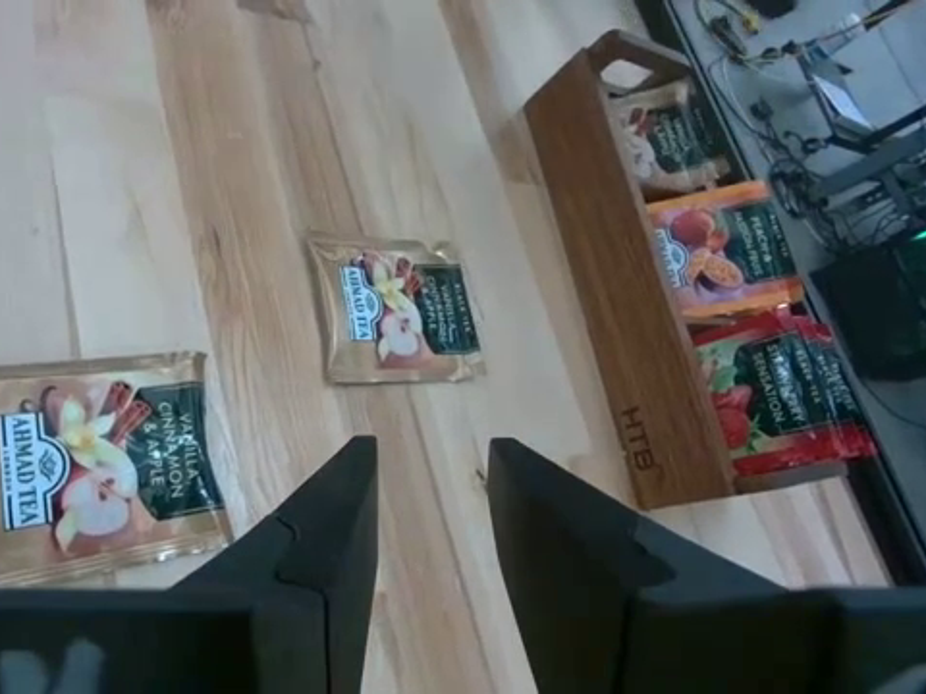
What's the depth of the wooden tray at pixel (678,463) in this frame in meters? Just the number. Answer: 0.288
How far must the arm move sideways so the gripper is aligned with the wooden tray at pixel (678,463) in meters? Just the number. Count right as positive. Answer: +0.130
